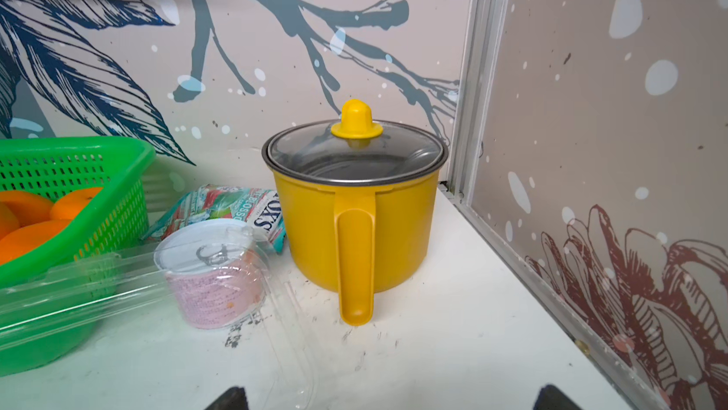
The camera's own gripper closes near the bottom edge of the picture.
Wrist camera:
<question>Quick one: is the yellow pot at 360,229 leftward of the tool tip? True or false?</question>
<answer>true</answer>
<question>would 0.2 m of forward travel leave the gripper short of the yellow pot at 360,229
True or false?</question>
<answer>false</answer>
